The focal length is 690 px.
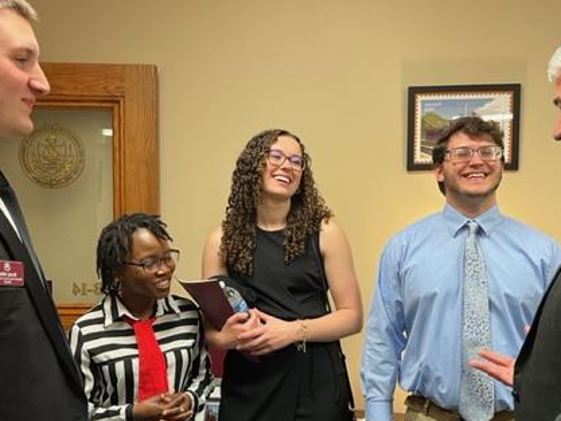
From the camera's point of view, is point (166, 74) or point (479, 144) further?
point (166, 74)

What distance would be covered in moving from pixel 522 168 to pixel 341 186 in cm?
80

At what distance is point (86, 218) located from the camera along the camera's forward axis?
3398mm

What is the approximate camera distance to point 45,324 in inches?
45.8

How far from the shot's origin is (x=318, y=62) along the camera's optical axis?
10.4 feet

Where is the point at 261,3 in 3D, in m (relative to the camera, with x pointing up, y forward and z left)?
(0.95, 3.21, 0.08)

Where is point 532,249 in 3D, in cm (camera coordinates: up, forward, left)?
(-11, 192, -71)

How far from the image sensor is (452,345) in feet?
6.05

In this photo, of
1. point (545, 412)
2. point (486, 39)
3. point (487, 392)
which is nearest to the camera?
point (545, 412)

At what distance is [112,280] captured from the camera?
1.83 meters

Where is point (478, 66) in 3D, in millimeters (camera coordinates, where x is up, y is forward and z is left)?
(627, 3004, -864)

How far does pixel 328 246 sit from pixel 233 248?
0.29 metres

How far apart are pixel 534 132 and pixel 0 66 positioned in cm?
239

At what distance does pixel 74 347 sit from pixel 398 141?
72.5 inches

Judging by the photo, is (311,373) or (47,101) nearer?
(311,373)

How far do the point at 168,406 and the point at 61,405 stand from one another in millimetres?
508

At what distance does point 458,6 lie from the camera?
9.92 feet

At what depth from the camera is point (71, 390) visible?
48.0 inches

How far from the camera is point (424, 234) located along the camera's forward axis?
2021 millimetres

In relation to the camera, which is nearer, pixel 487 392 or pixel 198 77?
pixel 487 392

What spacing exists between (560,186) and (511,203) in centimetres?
22

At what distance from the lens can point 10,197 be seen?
1.33 metres

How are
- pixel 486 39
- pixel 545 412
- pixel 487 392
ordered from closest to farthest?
pixel 545 412 < pixel 487 392 < pixel 486 39
